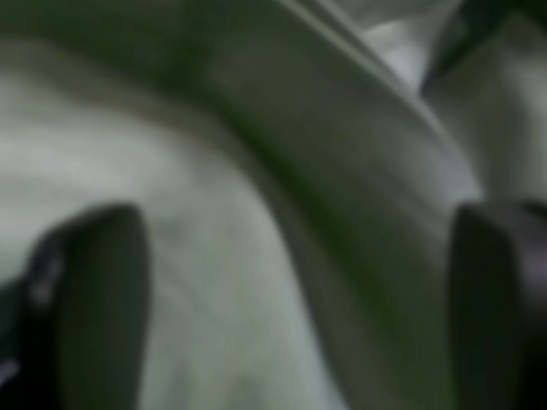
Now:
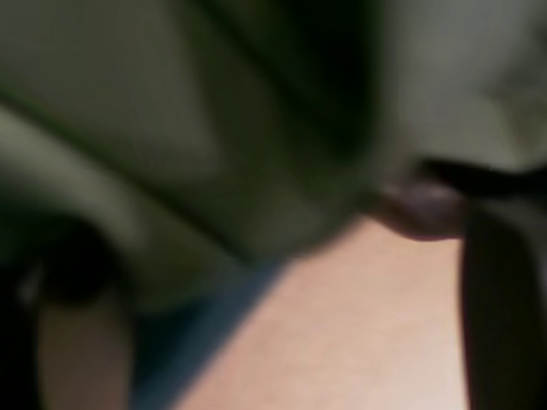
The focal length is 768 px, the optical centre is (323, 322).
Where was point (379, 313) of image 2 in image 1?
out of view
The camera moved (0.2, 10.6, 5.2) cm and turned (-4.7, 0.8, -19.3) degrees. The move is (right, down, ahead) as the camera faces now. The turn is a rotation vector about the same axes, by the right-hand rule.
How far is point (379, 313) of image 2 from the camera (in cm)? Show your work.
In image 1: out of view, so can't triangulate
Depth: about 110.8 cm
